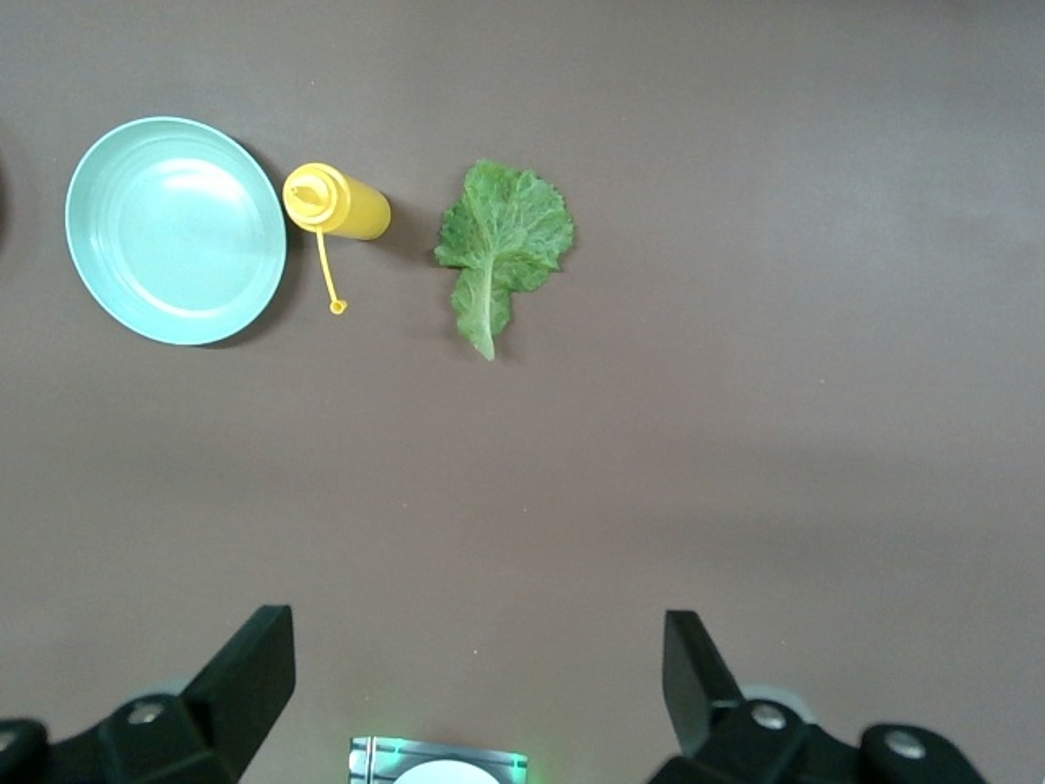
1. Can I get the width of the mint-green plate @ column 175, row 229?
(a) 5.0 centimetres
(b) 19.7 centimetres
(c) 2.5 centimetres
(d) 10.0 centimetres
b
